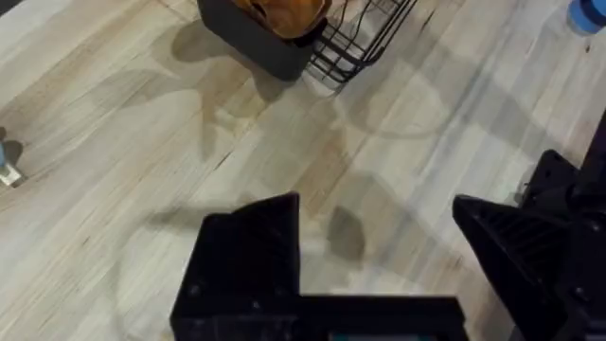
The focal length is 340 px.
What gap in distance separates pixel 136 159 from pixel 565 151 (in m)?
0.652

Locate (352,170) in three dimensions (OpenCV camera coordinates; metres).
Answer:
(0.072, -0.004, 0.474)

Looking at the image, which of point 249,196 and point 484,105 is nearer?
point 249,196

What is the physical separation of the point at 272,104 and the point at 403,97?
0.663 ft

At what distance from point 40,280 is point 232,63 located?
1.105 ft

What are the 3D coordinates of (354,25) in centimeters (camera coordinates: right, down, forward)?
(8.3, -22.9, 53.0)

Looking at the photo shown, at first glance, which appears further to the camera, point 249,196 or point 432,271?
point 432,271

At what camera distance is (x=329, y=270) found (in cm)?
43.6

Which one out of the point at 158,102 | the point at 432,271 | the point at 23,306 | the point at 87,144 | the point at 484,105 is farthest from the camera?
the point at 484,105

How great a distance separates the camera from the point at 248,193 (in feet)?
1.424

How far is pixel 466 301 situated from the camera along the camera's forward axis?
0.468m

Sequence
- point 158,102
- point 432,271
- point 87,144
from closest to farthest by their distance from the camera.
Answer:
point 87,144
point 158,102
point 432,271

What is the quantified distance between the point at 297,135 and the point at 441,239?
24.7 centimetres

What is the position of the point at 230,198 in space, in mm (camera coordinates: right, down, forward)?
(-87, 30, 428)

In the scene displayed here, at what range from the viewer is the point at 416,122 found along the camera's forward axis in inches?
20.29

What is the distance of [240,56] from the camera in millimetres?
475

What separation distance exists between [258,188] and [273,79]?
0.155 metres

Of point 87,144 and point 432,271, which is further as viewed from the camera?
point 432,271

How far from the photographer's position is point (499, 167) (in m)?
0.531

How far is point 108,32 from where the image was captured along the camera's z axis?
44.4 centimetres

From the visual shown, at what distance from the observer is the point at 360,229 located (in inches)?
18.02

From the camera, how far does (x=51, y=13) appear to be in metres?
0.434

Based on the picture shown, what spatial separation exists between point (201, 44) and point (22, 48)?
0.209 meters
